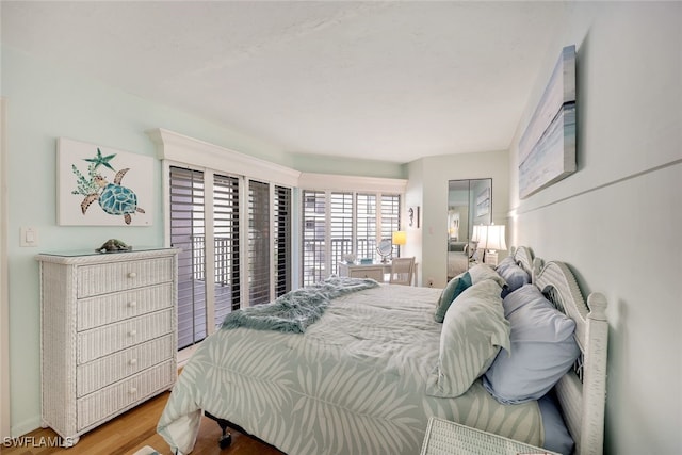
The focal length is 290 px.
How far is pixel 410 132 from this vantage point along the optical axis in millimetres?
3469

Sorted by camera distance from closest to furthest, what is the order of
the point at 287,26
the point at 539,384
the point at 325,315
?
the point at 539,384 → the point at 287,26 → the point at 325,315

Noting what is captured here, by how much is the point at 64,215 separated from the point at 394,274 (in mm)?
3610

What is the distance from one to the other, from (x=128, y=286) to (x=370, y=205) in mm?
3739

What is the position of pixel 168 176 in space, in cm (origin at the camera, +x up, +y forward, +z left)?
(48, 269, 161)

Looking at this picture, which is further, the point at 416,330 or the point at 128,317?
the point at 128,317

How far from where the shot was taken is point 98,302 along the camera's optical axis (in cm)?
190

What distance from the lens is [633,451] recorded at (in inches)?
31.2

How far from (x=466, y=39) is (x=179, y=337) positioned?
335 cm

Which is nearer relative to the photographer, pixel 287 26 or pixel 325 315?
pixel 287 26

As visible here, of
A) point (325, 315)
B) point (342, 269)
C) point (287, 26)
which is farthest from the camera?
point (342, 269)

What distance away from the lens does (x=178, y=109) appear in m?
2.78

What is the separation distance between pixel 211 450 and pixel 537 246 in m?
2.54

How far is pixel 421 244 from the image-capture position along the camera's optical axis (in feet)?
15.4

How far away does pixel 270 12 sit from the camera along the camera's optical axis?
1.49 meters

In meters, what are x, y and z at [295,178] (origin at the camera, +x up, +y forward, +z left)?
(0.76, 4.47, 0.70)

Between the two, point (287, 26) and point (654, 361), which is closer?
point (654, 361)

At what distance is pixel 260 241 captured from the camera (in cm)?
385

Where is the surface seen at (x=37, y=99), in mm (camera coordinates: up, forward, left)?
(852, 1915, 2020)

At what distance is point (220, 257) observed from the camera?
10.5 feet

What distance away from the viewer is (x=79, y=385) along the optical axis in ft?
5.93

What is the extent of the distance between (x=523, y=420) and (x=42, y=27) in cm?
304

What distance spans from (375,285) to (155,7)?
8.44 feet
